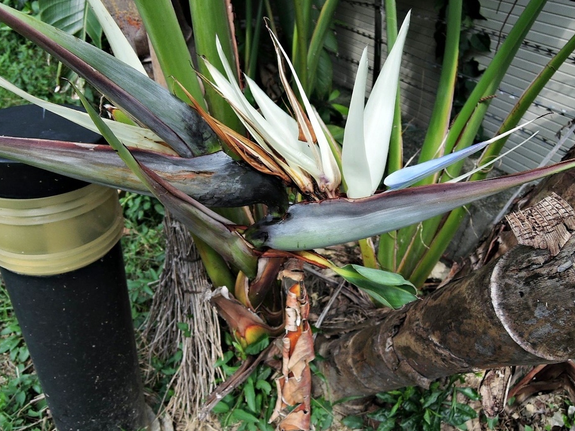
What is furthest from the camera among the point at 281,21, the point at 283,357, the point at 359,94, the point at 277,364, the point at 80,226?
the point at 281,21

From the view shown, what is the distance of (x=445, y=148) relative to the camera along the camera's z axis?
113cm

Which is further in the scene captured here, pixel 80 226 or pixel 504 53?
pixel 504 53

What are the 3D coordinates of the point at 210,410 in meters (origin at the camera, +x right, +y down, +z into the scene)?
(-0.21, 0.53, 1.17)

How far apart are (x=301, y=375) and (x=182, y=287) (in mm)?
508

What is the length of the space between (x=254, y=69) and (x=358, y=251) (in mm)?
688

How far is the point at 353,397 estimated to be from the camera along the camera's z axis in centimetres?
116

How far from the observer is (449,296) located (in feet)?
2.44

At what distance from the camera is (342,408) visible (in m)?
1.23

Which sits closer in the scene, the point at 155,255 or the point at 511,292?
the point at 511,292

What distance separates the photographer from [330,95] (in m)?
2.02

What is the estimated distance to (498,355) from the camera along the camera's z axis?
2.12 feet

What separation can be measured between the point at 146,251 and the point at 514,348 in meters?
1.55

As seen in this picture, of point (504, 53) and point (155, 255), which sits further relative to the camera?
point (155, 255)

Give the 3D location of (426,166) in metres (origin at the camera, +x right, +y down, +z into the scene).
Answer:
(0.18, -0.06, 0.57)

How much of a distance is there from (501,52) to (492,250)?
0.42 m

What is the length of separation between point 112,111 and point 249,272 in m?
0.38

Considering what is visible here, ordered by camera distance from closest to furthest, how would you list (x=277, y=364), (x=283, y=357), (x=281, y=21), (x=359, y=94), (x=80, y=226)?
1. (x=359, y=94)
2. (x=80, y=226)
3. (x=283, y=357)
4. (x=277, y=364)
5. (x=281, y=21)

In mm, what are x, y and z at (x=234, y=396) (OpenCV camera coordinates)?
(-150, 512, 1222)

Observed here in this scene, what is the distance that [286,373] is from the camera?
0.94 m

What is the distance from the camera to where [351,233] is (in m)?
0.61

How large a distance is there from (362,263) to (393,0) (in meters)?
0.73

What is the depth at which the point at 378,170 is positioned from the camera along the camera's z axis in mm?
634
